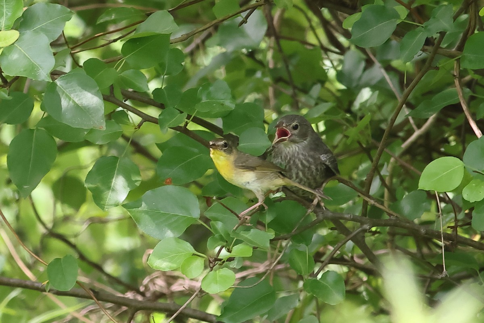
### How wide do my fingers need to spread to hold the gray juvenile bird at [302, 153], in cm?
about 5.2 cm

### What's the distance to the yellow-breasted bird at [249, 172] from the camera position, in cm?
about 74.9 cm

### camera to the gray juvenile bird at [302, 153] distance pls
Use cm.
about 86.6 cm

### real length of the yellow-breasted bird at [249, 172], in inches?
about 4.6 in

